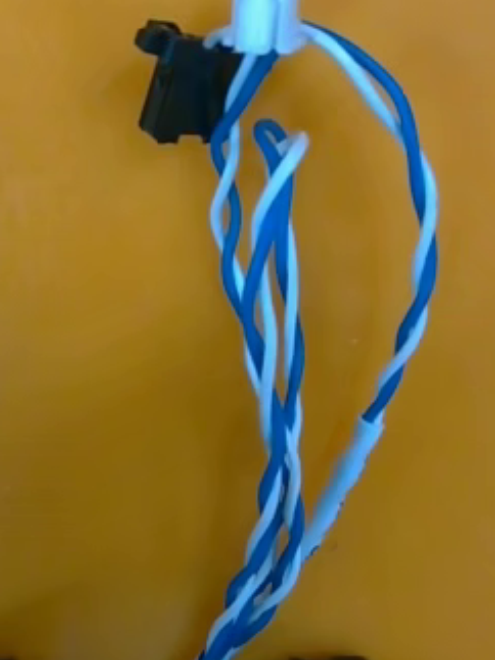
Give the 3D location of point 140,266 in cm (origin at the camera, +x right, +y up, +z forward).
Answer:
(-1.1, 0.7, 8.4)

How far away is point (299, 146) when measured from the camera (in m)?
0.077

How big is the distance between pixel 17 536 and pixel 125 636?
1.9 centimetres

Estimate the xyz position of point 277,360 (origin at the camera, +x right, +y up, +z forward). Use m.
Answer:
(0.003, -0.003, 0.087)

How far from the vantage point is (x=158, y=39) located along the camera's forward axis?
71 millimetres

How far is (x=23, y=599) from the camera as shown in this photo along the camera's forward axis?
0.098 m

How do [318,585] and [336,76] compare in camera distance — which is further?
[318,585]

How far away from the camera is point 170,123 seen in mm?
74

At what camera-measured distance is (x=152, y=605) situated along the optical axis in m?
0.100

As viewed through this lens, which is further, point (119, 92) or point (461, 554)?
point (461, 554)

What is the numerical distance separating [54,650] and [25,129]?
65 mm

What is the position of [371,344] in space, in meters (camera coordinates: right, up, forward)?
(0.013, -0.001, 0.090)

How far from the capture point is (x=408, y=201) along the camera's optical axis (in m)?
0.084

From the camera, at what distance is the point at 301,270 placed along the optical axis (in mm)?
86

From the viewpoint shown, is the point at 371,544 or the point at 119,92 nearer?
the point at 119,92

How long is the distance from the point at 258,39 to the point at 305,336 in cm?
3.3

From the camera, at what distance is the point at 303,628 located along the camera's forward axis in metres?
0.102

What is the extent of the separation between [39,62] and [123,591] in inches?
2.46

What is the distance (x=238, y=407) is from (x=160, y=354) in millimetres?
11

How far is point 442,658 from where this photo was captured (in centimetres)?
10.5
